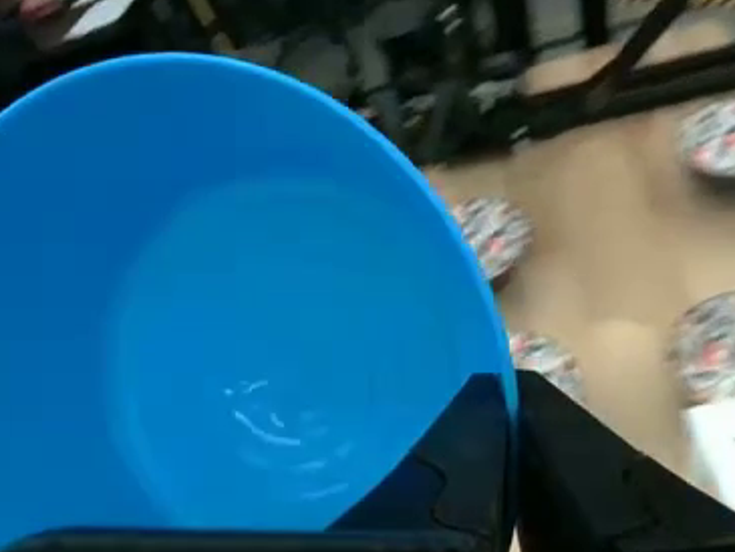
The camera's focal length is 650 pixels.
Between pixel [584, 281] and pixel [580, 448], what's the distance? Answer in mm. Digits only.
561

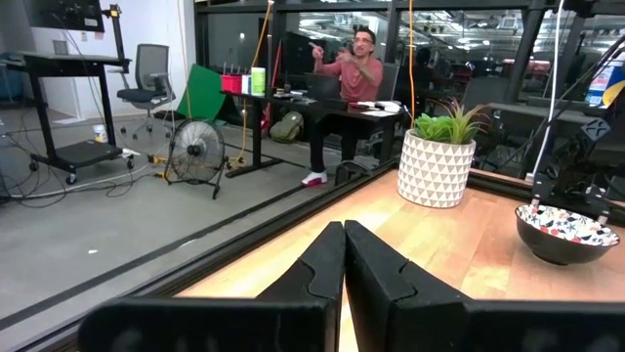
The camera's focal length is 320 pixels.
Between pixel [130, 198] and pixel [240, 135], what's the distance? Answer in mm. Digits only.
1592

